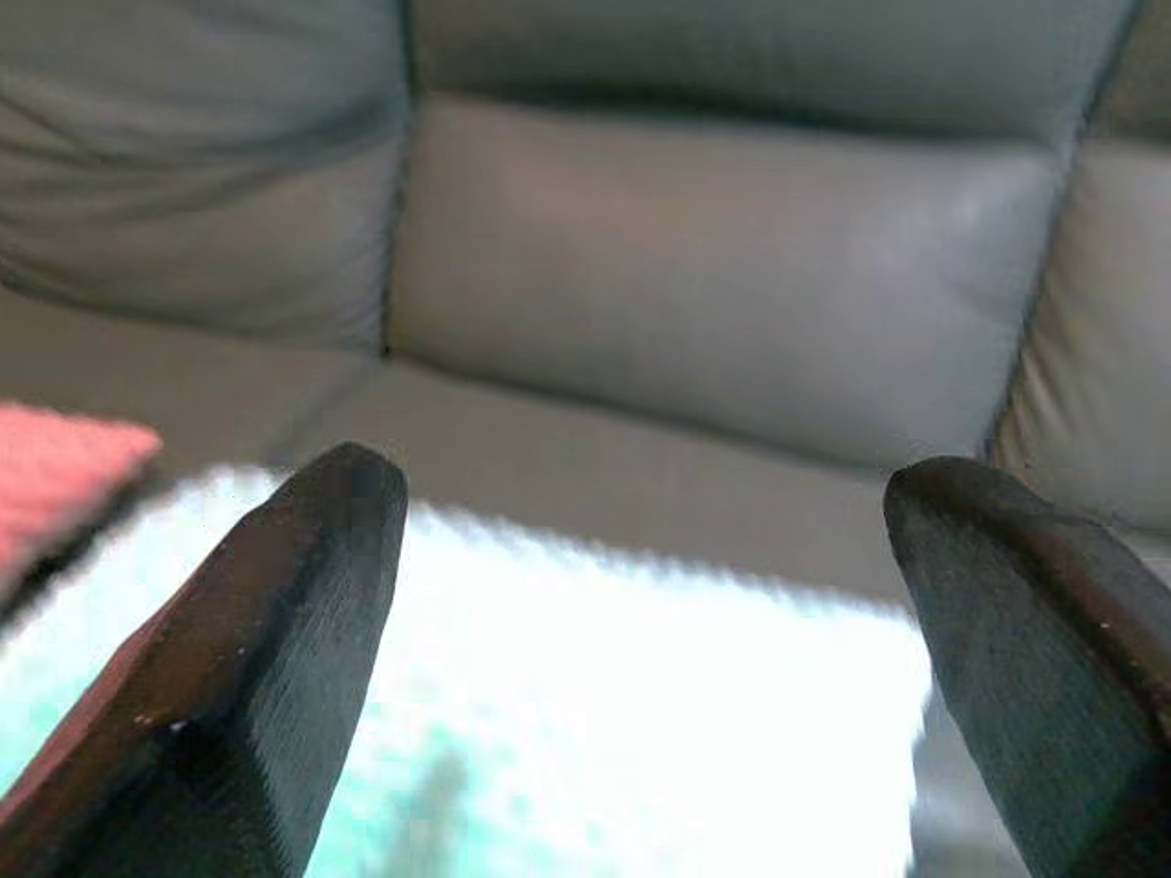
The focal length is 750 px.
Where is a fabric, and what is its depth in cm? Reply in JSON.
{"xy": [811, 293], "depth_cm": 61.1}
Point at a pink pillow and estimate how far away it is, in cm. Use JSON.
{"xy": [66, 465], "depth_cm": 48.8}
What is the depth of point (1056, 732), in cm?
6.8
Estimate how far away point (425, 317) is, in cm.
78.3
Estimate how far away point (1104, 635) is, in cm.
6.2
